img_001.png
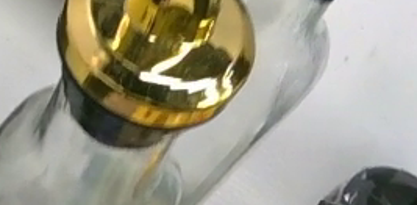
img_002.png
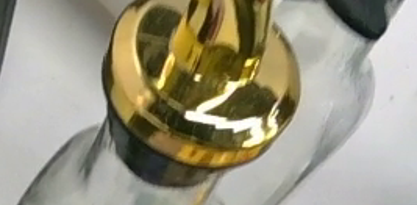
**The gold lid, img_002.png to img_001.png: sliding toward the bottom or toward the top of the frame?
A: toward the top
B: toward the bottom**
A: toward the top

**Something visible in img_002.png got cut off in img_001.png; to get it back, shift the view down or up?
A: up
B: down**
A: up

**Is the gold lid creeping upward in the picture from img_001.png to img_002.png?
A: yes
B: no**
B: no

